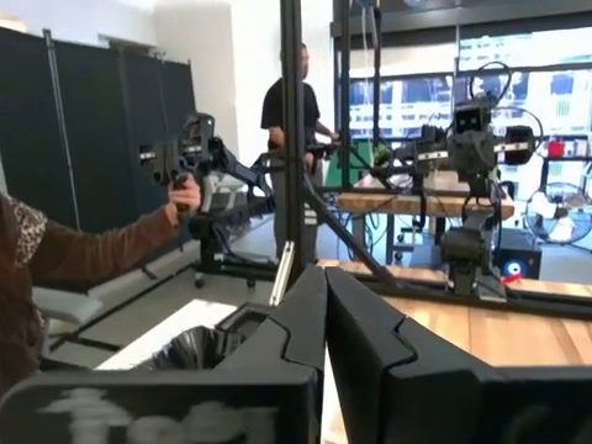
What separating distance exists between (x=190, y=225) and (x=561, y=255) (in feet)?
11.481

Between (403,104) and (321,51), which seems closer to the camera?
(321,51)

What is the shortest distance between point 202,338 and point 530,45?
5039mm

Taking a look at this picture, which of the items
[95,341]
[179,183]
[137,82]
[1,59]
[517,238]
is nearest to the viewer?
[179,183]

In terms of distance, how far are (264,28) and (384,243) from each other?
8.653ft

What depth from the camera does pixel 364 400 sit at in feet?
0.238

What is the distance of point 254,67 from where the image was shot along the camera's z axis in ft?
13.381

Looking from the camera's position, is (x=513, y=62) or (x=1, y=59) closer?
(x=1, y=59)

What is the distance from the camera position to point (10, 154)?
6.900ft

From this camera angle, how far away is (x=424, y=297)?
2.797 ft

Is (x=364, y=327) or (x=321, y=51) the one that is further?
(x=321, y=51)

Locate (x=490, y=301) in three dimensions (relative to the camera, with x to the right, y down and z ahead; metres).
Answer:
(0.390, 0.159, 0.803)

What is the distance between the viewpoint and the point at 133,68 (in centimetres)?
294.8

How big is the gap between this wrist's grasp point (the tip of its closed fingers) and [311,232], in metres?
0.865

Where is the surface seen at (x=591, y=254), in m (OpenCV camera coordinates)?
(2.529, 0.280, 3.407)

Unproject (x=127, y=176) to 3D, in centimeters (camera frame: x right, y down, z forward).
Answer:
(-122.3, -32.8, 290.3)

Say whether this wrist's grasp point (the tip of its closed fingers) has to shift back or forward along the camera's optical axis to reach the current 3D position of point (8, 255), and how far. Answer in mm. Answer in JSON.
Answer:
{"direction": "forward", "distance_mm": 574}

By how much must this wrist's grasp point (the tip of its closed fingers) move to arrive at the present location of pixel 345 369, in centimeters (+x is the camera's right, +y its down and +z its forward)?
(0.0, 1.3, -2.5)

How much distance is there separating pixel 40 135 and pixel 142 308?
1295 millimetres

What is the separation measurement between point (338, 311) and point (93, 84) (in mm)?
2987

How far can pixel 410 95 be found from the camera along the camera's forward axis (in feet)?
15.057

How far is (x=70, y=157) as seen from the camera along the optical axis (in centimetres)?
245.7

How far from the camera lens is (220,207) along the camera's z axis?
3.395ft

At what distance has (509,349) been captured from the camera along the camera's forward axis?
2.193 feet

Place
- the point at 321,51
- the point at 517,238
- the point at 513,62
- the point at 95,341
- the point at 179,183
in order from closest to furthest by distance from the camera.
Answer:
the point at 179,183, the point at 95,341, the point at 517,238, the point at 321,51, the point at 513,62

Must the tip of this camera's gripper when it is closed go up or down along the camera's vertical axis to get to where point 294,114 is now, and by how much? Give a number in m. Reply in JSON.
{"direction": "up", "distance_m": 0.243}

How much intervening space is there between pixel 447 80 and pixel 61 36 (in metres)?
3.760
